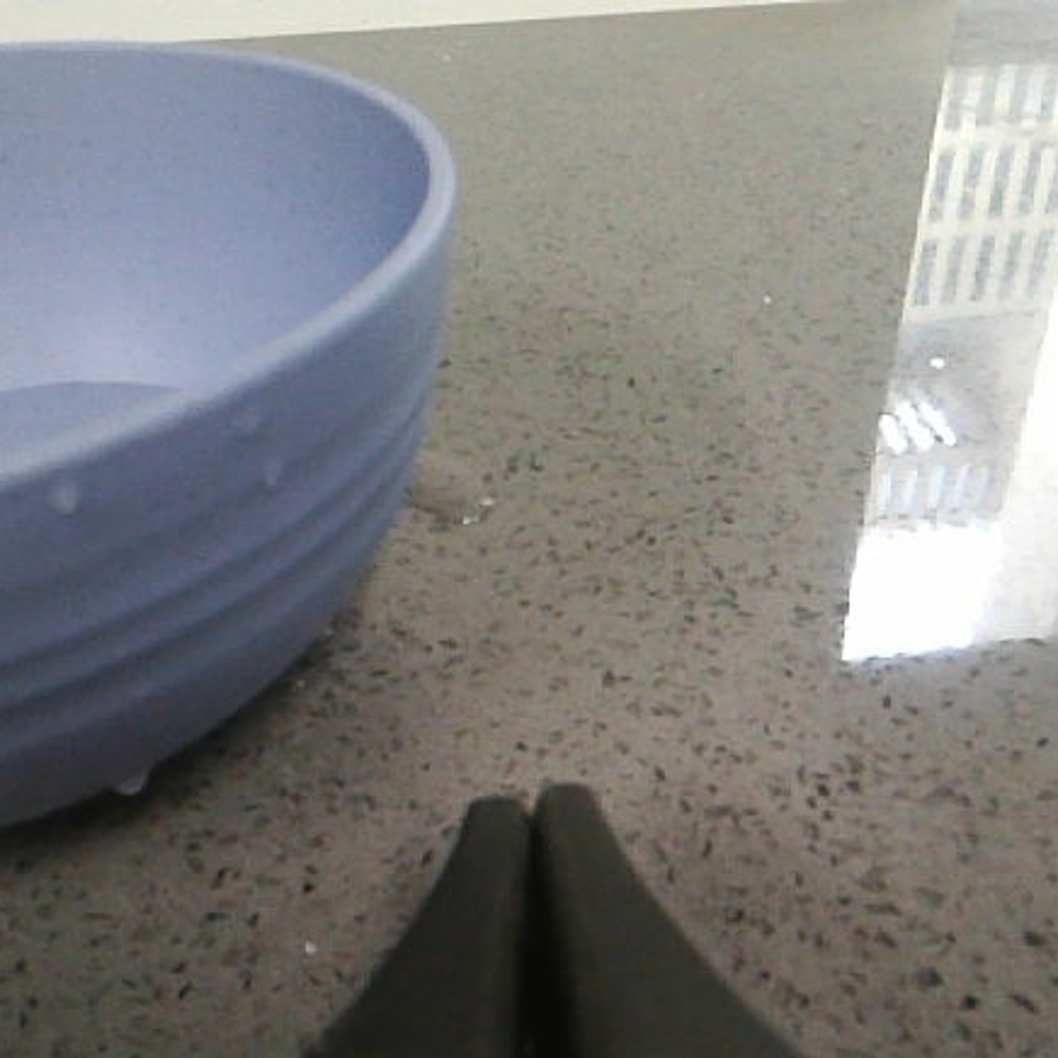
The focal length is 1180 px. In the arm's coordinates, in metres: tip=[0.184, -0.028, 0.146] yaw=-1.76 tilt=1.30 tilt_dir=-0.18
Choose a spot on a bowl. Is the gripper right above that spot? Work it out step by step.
Bowl: at (100, 302)
Where the gripper would land: (560, 1054)
Gap right in the picture ≈ -0.080 m
Gap up in the picture ≈ 0.134 m
Picture right, in the arm's axes = (cos(yaw), sin(yaw)) = (cos(-1.76), sin(-1.76)) = (-0.188, -0.982)
Picture up, in the arm's axes = (-sin(yaw), cos(yaw)) = (0.982, -0.188)
Move = gap right × picture right + gap up × picture up = -0.080 × (-0.188, -0.982) + 0.134 × (0.982, -0.188) = (0.147, 0.053) m
New position = tip + move = (0.184, -0.028) + (0.147, 0.053) = (0.331, 0.025) m
Distance to move = √(0.147² + 0.053²) = 0.156 m
Lined up (within 0.02 m)? 0.156 ≥ 0.02, so no
